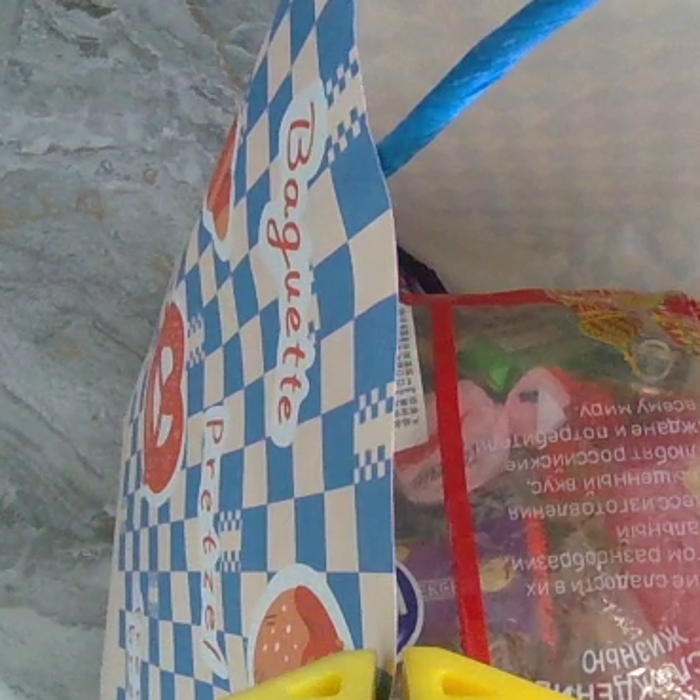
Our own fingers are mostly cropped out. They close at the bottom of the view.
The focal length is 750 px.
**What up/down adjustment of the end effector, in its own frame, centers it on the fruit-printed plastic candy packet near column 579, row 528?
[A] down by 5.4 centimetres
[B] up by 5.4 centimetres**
[A] down by 5.4 centimetres

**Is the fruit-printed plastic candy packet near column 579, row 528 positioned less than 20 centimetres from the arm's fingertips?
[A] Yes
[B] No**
[A] Yes

